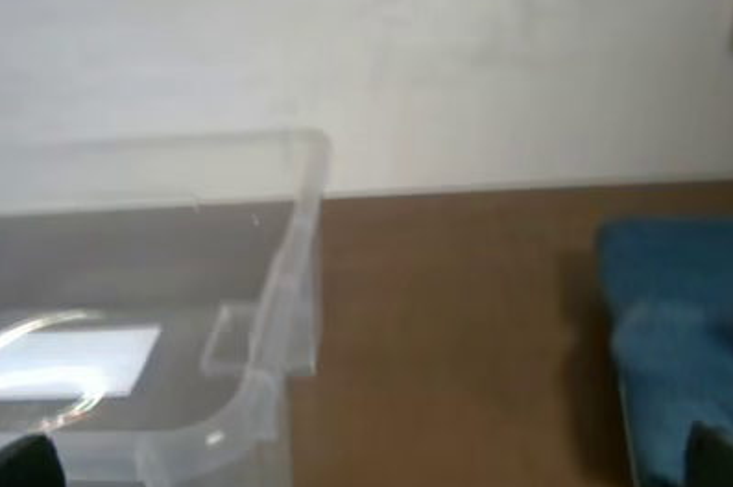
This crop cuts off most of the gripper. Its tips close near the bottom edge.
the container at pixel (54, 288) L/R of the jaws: left
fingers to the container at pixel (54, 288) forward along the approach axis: 332 millimetres
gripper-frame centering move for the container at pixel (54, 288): 228 millimetres to the left, then 148 millimetres down
